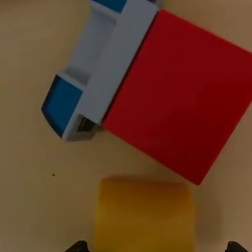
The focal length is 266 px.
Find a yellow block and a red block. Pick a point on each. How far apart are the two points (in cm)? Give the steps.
Yellow block: at (145, 219), depth ~ 8.4 cm
Red block: at (189, 90), depth ~ 6.4 cm
Difference in the image plane ~ 3.7 cm
Depth difference = 8.4 - 6.4 = 2.0 cm
Straight-line distance = sqrt(difference in the image plane**2 + depth difference**2) = sqrt(3.7**2 + 2.0**2) = 4.2 cm
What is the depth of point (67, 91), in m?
0.07
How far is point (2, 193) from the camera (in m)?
0.10
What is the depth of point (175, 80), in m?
0.07
